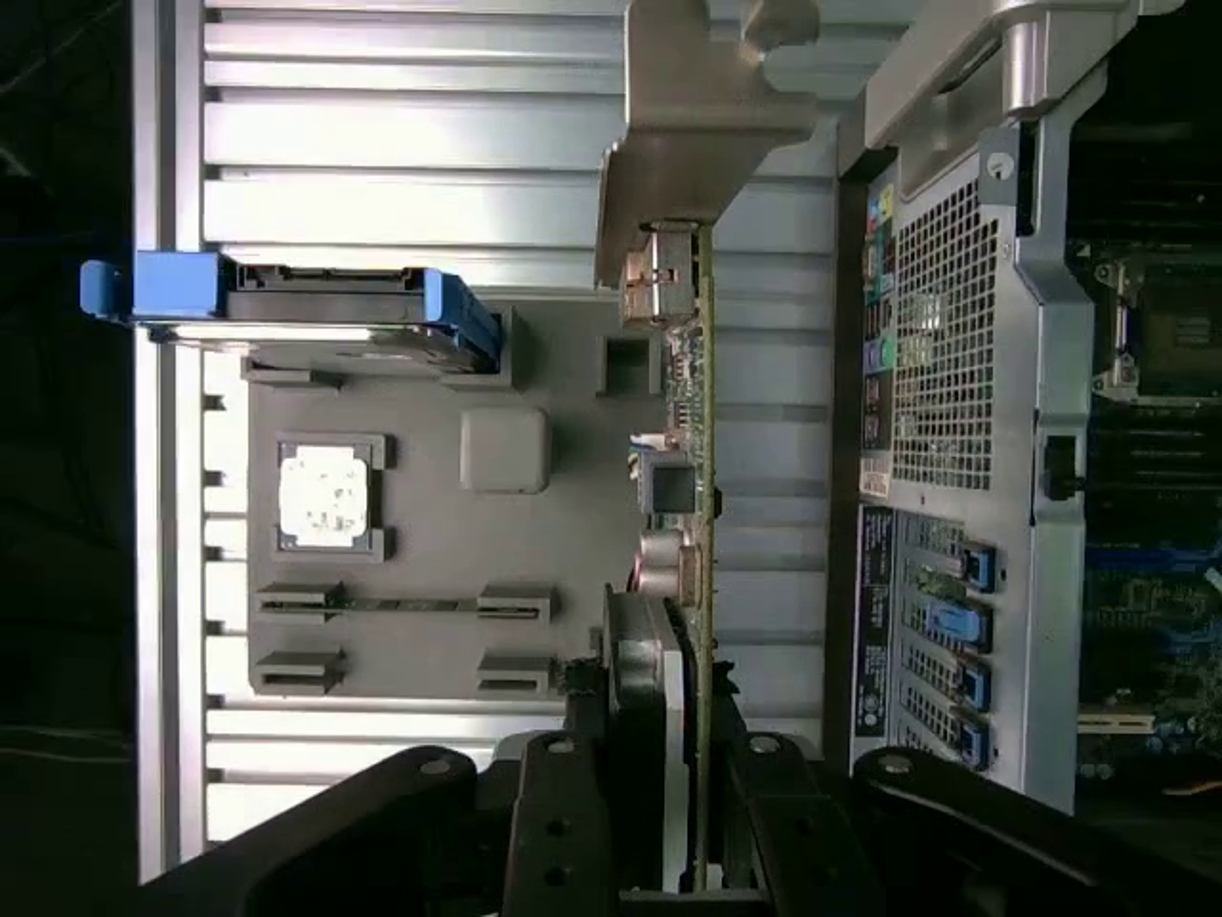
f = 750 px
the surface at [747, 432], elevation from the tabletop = 0 centimeters
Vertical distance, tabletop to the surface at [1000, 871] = 31 centimeters
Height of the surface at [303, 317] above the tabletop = 15 centimeters
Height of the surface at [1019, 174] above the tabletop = 15 centimeters
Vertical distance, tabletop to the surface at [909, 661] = 3 centimeters
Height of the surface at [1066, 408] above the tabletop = 17 centimeters
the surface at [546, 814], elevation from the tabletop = 31 centimeters
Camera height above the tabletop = 39 centimeters
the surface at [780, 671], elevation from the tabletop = 0 centimeters
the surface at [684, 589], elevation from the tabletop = 26 centimeters
